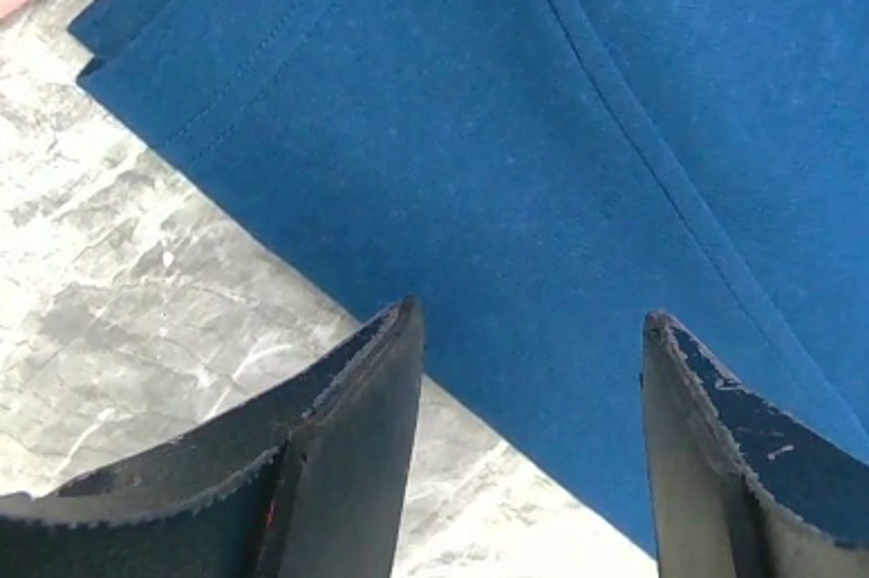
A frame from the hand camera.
How far should the end effector advance along its axis to be level with the blue cloth seen at (771, 12), in metres? Around 0.132 metres to go.
am i left of the blue cloth seen at (771, 12) Yes
